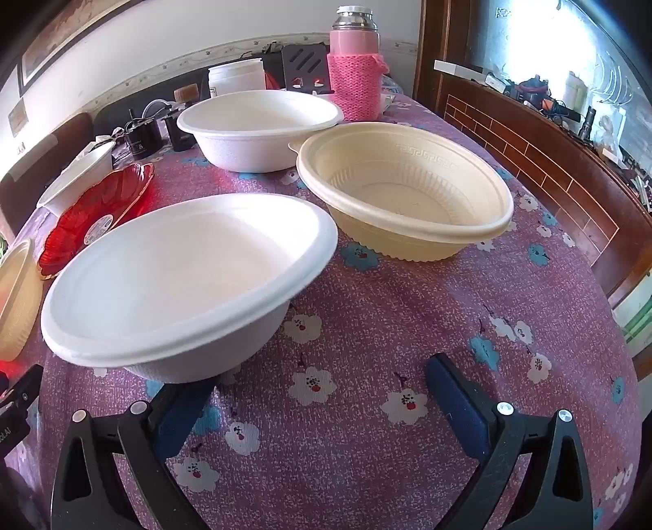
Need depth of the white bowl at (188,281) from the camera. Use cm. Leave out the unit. 12.1
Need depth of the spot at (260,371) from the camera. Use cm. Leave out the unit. 11.0
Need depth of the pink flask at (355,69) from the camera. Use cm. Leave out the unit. 23.3
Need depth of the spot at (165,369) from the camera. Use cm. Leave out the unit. 6.3
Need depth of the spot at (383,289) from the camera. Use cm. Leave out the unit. 13.4
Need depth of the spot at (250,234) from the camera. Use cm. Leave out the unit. 12.0
